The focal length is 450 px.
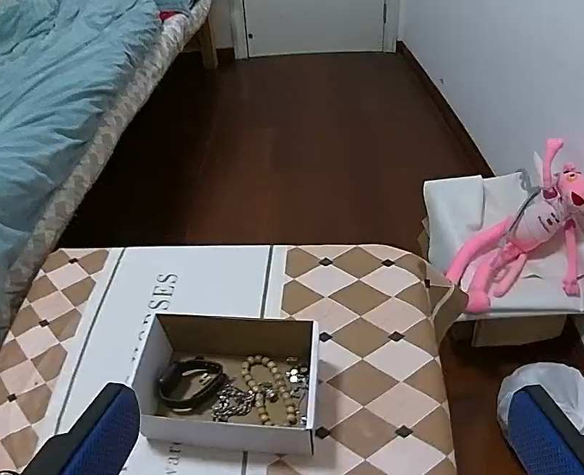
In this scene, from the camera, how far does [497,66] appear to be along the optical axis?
3.977 feet

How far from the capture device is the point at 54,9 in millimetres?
1608

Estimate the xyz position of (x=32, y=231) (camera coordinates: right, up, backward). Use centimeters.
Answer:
(-45.7, 1.5, -68.9)

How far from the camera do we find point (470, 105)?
4.910ft

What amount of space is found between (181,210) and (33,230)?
74.7 cm

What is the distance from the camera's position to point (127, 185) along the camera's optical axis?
155.9 cm

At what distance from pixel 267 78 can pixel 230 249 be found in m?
1.792

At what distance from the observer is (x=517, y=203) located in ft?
3.343

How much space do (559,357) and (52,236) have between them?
112.5cm

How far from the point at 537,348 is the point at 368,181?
79.6cm

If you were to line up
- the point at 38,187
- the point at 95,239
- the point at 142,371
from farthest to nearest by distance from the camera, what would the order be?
1. the point at 95,239
2. the point at 38,187
3. the point at 142,371

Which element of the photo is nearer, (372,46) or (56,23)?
(56,23)

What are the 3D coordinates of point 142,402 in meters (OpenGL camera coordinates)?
(-0.153, -0.163, -0.411)

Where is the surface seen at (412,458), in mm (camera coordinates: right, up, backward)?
(116, -217, -389)

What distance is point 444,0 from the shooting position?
1.572 m

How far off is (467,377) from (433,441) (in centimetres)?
57.4

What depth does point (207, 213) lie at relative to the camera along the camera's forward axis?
1412mm

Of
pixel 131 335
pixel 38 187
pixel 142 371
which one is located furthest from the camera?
pixel 38 187

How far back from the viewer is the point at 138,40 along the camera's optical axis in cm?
120.3

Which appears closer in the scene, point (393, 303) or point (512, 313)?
point (393, 303)

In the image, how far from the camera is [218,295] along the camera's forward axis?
567mm

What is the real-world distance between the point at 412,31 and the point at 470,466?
210.1cm
